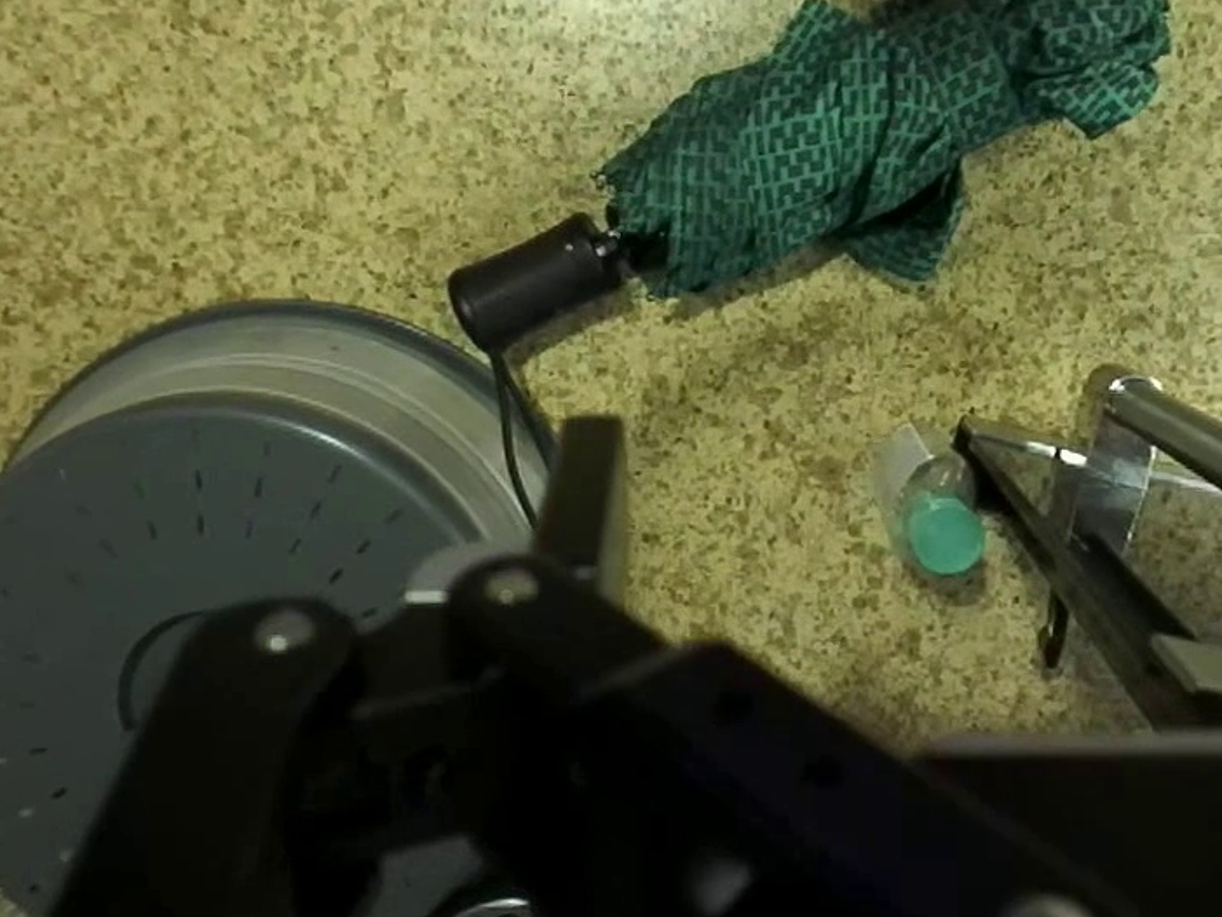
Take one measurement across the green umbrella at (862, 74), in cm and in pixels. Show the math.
True span ≈ 9.4 cm
Edges: (807, 1), (960, 206)
Apparent span = √((960 - 807)² + (206 - 1)²) = 256 px
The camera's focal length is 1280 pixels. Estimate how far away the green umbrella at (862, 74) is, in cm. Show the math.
Depth = focal length · true span / apparent span = 1280 · 9.4 / 256 = 47.0 cm
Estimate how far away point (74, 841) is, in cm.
44.7
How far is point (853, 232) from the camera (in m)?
0.487
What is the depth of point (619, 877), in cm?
9.8
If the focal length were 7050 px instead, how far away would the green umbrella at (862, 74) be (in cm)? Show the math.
Depth = focal length · true span / apparent span = 7050 · 9.4 / 256 = 258.9 cm
